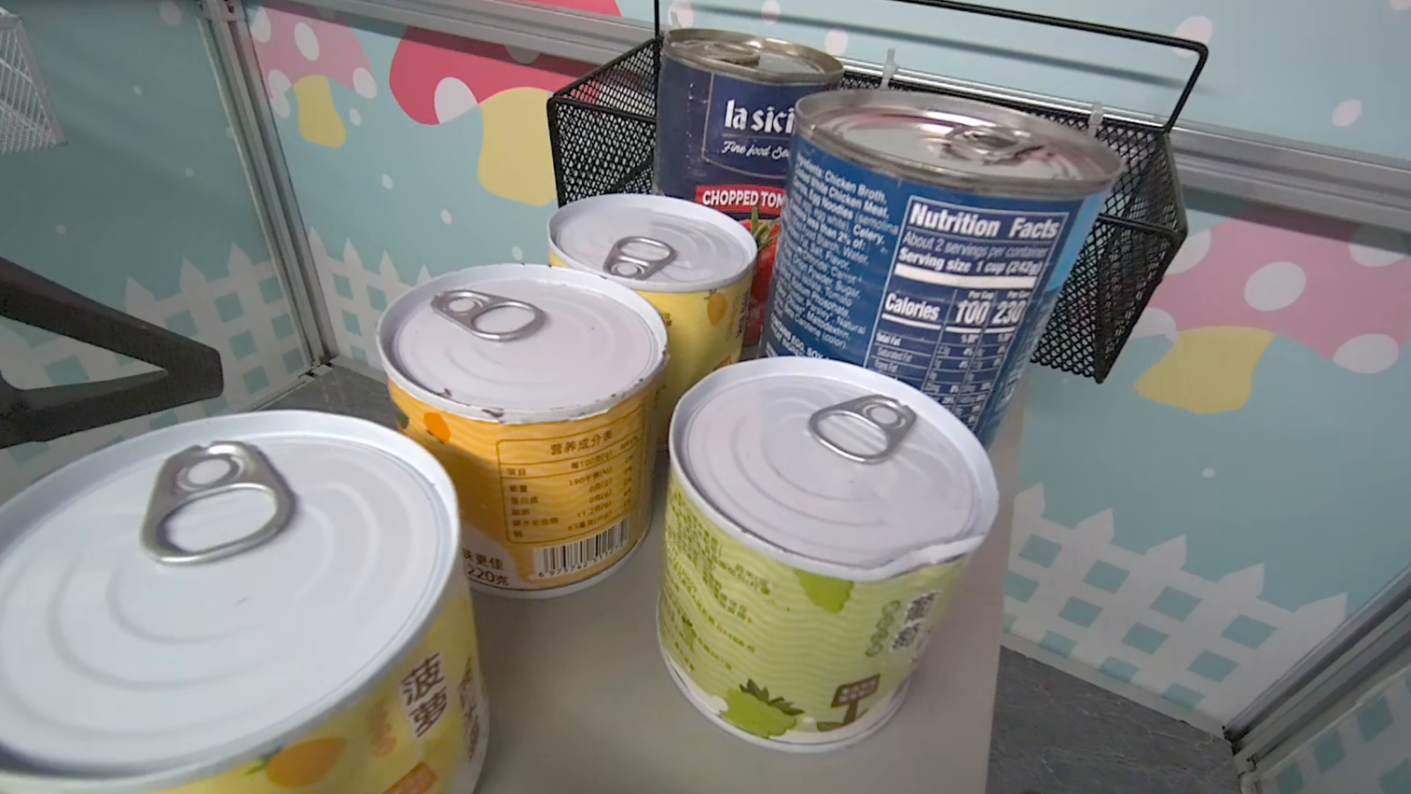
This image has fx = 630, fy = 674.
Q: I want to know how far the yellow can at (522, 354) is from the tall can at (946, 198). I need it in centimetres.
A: 10.8 centimeters
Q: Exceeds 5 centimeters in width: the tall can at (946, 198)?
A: Yes
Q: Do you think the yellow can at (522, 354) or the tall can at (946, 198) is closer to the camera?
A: The tall can
